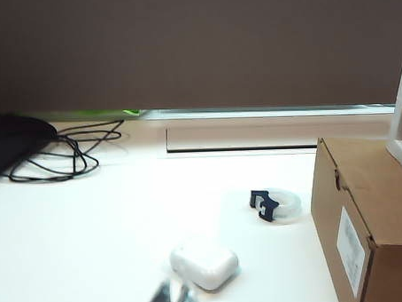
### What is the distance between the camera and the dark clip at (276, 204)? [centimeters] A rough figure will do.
43 cm

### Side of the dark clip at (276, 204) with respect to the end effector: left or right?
right

